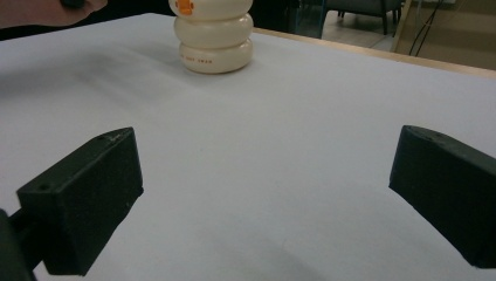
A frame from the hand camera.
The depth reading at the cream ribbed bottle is 299 mm.
